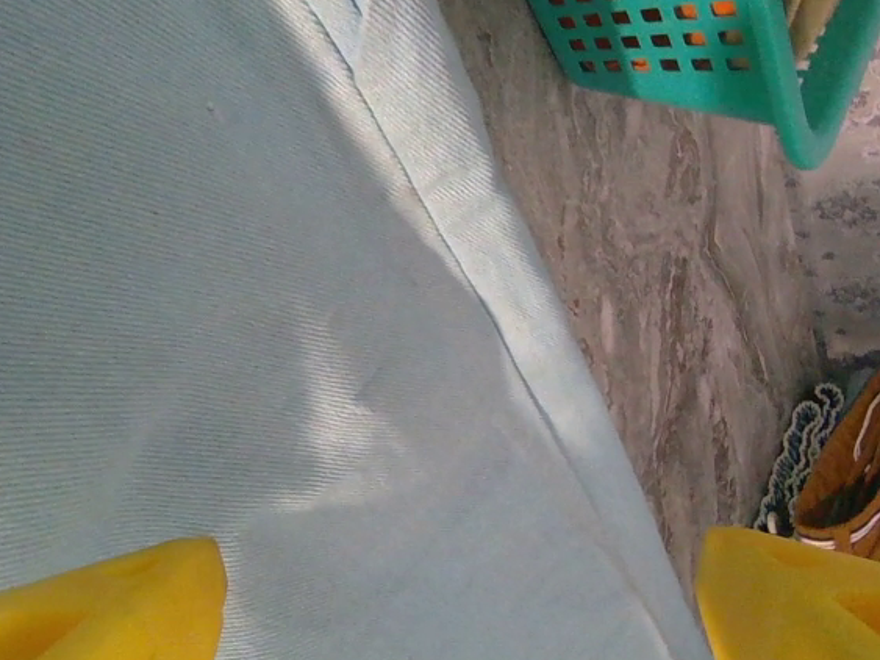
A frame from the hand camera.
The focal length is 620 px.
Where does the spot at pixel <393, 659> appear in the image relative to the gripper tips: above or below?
below
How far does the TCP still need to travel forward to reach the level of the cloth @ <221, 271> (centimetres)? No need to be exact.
7
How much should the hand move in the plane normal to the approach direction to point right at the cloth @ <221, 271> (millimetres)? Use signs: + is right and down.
[-56, -22]
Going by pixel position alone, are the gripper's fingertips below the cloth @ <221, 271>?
yes
